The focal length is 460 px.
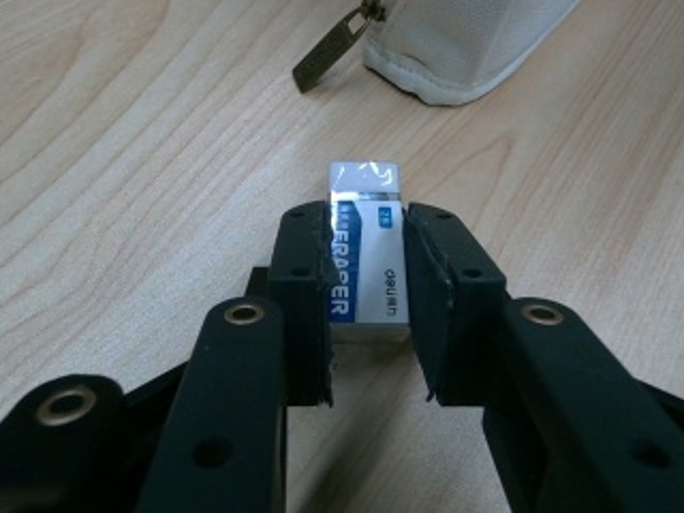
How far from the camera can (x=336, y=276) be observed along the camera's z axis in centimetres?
8.8

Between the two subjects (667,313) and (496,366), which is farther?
(667,313)

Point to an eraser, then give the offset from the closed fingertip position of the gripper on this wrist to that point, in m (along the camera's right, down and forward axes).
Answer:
(366, 257), offset (-0.003, -0.006, -0.021)

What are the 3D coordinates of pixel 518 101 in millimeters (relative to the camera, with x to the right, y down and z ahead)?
(54, -48, 144)

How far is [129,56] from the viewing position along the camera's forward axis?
0.141 metres

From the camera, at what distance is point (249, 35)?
0.149 m

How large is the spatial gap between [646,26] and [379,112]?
109mm

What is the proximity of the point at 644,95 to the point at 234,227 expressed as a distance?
13.6 cm

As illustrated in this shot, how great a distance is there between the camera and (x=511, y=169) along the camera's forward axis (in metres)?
0.131

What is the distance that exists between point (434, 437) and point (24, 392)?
0.086 metres

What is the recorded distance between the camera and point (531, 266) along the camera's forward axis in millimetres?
117

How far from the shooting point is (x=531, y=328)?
68 millimetres

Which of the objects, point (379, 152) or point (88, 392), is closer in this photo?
point (88, 392)

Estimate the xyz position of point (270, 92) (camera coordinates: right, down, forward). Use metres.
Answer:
(-0.022, -0.049, 0.138)

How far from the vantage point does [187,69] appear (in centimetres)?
14.0

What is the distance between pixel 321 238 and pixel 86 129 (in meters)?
0.085

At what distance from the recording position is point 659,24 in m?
0.167

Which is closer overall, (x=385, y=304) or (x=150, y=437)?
(x=150, y=437)
